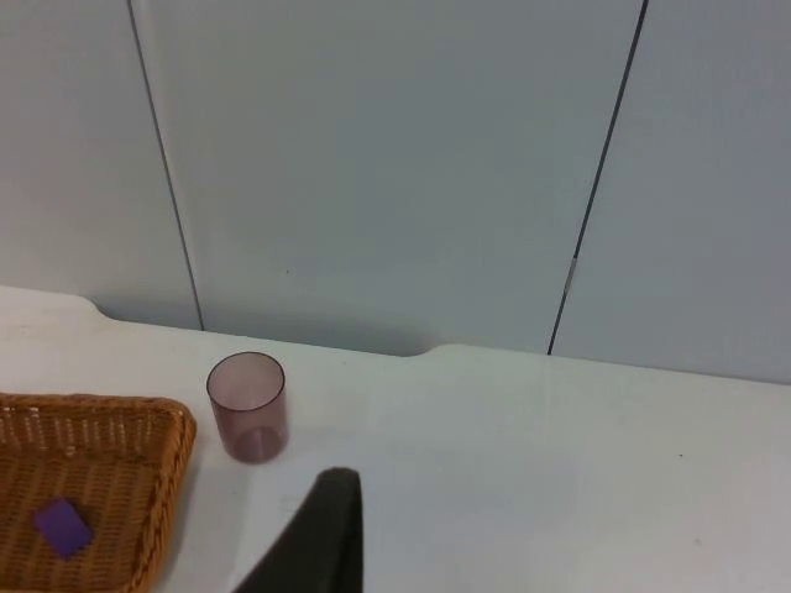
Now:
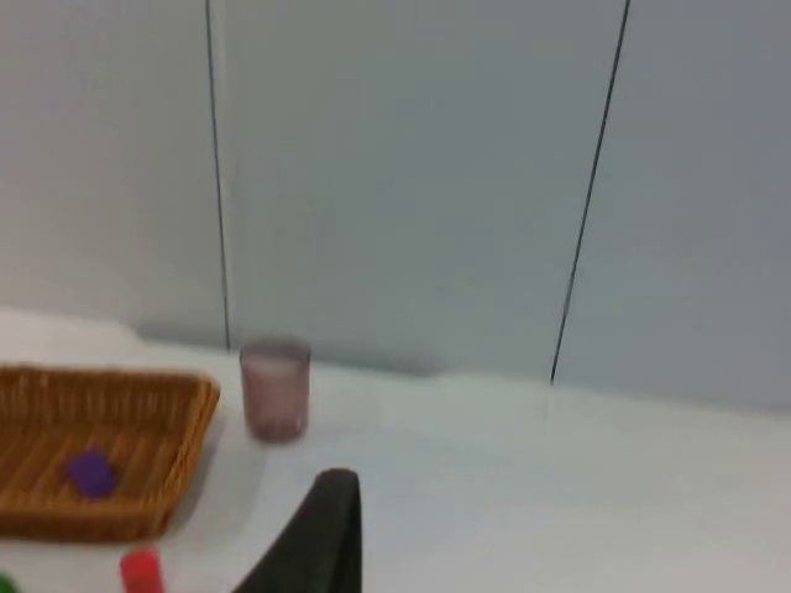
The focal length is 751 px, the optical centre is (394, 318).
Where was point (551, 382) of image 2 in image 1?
[549, 354]
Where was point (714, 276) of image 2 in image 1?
[736, 259]
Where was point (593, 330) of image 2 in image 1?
[598, 307]
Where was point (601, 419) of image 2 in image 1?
[601, 401]
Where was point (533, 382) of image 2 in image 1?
[531, 354]
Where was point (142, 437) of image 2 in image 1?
[118, 465]
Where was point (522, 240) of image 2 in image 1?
[521, 223]
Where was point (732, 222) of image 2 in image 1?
[762, 209]
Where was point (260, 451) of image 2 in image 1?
[243, 470]
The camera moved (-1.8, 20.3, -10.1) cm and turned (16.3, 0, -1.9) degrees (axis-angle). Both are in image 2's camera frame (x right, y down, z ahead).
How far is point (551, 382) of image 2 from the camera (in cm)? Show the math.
In image 1: (549, 354)
Lens distortion: small
Corrected for the turn = (549, 354) rotated by (-16.3, 0, 1.9) degrees = (553, 583)
Shift in y = 583 − 382 = 201 px
Pixels from centre = 583 − 318 = 265 px
Depth = (focal length × move down − pixels from centre × move ahead) ÷ shift = (751 × 20.3 − 265 × (-10.1)) ÷ 201 = (15245.3 − (-2676.5)) ÷ 201 = 17921.8 ÷ 201 = 89.2 cm
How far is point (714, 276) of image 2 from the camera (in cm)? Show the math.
In image 1: (736, 259)
Lens distortion: small
Corrected for the turn = (736, 259) rotated by (-16.3, 0, 1.9) degrees = (741, 487)
Shift in y = 487 − 276 = 211 px
Pixels from centre = 487 − 318 = 169 px
Depth = (focal length × move down − pixels from centre × move ahead) ÷ shift = (751 × 20.3 − 169 × (-10.1)) ÷ 211 = (15245.3 − (-1706.9)) ÷ 211 = 16952.2 ÷ 211 = 80.3 cm
